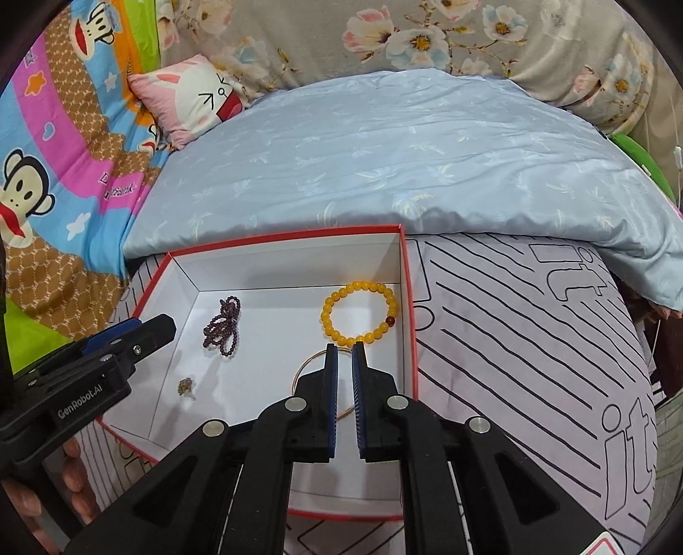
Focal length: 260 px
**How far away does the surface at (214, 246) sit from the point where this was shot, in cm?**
22.0 cm

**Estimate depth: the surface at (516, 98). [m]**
0.543 m

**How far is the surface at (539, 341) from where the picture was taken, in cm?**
16.9 cm

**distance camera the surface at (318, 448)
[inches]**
2.5 in

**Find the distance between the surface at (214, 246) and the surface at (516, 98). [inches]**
36.9 in

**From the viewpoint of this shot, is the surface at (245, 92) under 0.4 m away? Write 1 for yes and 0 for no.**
0

